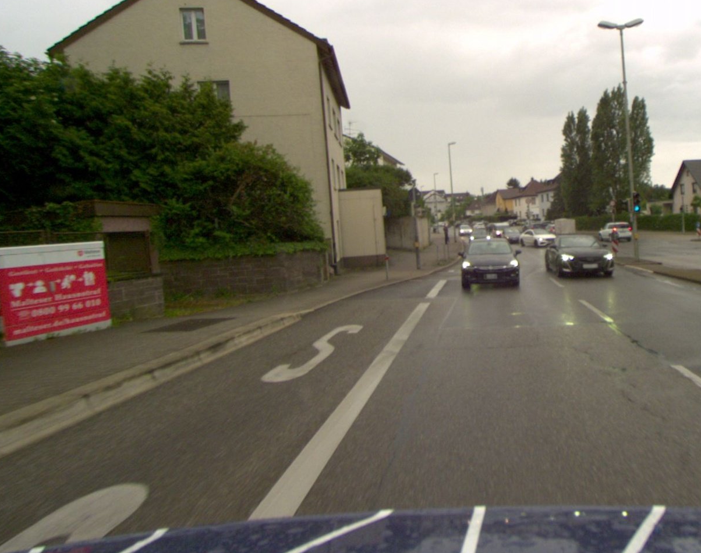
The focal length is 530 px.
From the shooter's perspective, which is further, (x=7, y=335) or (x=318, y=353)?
(x=7, y=335)

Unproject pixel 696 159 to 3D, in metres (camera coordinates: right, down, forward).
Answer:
(44.76, -15.06, 59.65)

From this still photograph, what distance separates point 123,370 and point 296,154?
15128mm

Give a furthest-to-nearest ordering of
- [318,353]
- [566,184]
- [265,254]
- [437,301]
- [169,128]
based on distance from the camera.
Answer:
[566,184], [169,128], [265,254], [437,301], [318,353]

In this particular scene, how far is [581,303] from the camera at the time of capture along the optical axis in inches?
441

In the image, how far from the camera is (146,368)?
25.4 ft

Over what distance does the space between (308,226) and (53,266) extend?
813 centimetres

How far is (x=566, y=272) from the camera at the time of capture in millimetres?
19289

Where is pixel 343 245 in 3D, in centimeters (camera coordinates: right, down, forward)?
(-6, -152, 2625)

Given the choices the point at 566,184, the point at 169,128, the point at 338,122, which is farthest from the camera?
the point at 566,184

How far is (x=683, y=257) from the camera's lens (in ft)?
73.5

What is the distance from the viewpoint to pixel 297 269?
17.0m

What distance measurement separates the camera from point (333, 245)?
72.2 ft

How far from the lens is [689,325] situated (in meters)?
7.74

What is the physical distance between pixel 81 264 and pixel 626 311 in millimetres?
10096

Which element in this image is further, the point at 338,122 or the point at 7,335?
the point at 338,122

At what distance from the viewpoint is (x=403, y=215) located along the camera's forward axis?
40.0 m

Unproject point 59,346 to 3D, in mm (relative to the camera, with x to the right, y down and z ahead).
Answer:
(-4528, 1112, 10259)

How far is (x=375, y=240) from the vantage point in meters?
26.6

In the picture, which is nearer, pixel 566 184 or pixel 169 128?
pixel 169 128

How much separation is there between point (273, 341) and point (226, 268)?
720 cm

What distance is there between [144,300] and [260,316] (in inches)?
91.0

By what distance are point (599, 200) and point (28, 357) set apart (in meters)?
59.4
